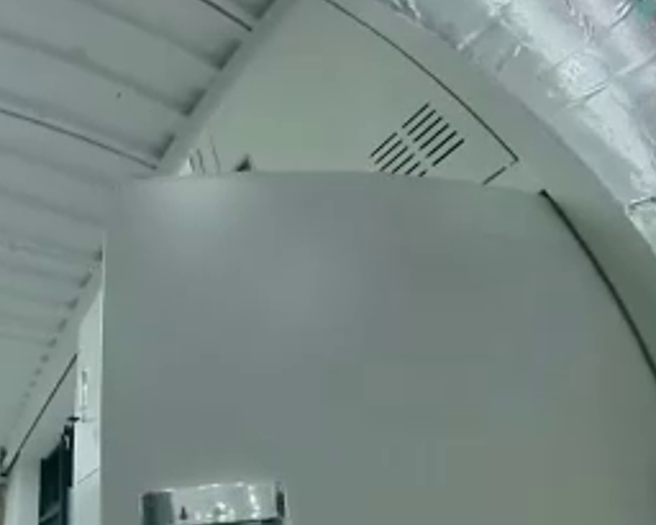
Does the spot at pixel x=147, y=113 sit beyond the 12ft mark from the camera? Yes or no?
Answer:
No.
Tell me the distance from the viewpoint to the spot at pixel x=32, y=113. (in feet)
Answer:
4.4ft.
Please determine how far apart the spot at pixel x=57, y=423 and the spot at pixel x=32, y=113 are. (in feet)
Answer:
8.1ft.
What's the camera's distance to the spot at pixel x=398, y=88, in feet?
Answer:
1.3ft.
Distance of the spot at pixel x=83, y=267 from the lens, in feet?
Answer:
6.3ft.
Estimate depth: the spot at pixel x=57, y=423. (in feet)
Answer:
8.0ft.
